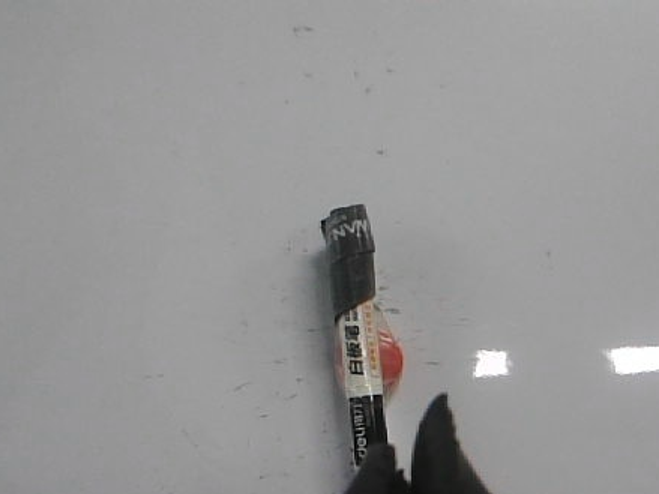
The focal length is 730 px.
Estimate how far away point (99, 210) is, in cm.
33.8
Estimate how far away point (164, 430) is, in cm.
32.7
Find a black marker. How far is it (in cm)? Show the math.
Location: (347, 231)
Endpoints: (336, 337), (378, 332)
Size in the image = √((378 − 336)² + (337 − 332)²) = 42 px
Real size ≈ 1.8 cm
Depth = focal length × real size ÷ size in the image = 730 × 1.8 ÷ 42 = 31.3 cm
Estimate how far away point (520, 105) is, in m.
0.347
